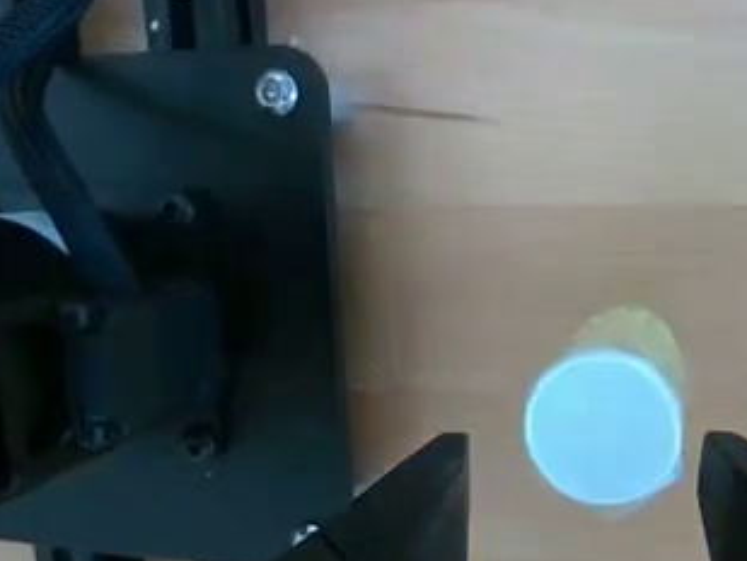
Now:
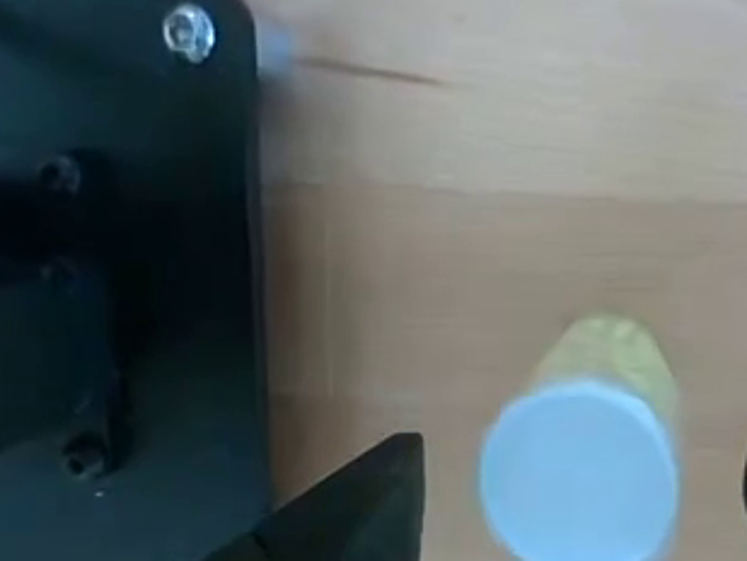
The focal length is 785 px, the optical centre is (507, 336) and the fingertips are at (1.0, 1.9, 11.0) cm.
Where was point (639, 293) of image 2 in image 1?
[656, 285]
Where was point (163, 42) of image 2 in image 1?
[256, 100]
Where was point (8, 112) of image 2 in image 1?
[136, 163]
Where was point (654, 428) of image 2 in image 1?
[665, 390]
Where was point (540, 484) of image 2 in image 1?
[573, 431]
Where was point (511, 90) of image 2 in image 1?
[539, 122]
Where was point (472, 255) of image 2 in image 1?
[512, 259]
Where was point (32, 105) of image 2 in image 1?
[153, 156]
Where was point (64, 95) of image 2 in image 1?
[178, 147]
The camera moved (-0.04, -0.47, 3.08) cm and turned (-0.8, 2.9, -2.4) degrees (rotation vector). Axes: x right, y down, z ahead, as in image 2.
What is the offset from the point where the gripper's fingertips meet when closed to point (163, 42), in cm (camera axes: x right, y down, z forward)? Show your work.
Same point in image 1: (256, 100)
Lens distortion: small
Corrected for the turn = (256, 100) rotated by (0.8, -2.9, 2.4) degrees = (221, 72)
Shift in x = 221 - 163 = 58 px
Pixels from centre = 221 - 507 = -286 px
Depth = (focal length × move right - pixels from centre × move ahead) / shift = (785 × (-0.04) - (-286) × 3.08) / 58 = (-31.4 - (-880.88)) / 58 = 849.48 / 58 = 14.6 cm
Right of the camera = (x - centre x) × depth / focal length = (163 - 507) × 14.6 / 785 = -6.4 cm
Down from the camera = (y - centre y) × depth / focal length = (42 - 336) × 14.6 / 785 = -5.5 cm
Offset = (right, down, depth) - fingertips = (-6.4, -5.5, 14.6) - (1.0, 1.9, 11.0) = (-7.4, -7.4, 3.6) cm
Between the fingers? no
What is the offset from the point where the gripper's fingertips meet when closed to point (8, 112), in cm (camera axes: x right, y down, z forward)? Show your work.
Same point in image 1: (136, 163)
Lens distortion: small
Corrected for the turn = (136, 163) rotated by (0.8, -2.9, 2.4) degrees = (93, 130)
Shift in x = 93 - 8 = 85 px
Pixels from centre = 93 - 507 = -414 px
Depth = (focal length × move right - pixels from centre × move ahead) / shift = (785 × (-0.04) - (-414) × 3.08) / 85 = (-31.4 - (-1275.12)) / 85 = 1243.72 / 85 = 14.6 cm
Right of the camera ≈ -9.4 cm
Down from the camera ≈ -4.2 cm
Offset = (right, down, depth) - fingertips = (-9.4, -4.2, 14.6) - (1.0, 1.9, 11.0) = (-10.4, -6.1, 3.6) cm
Between the fingers? no
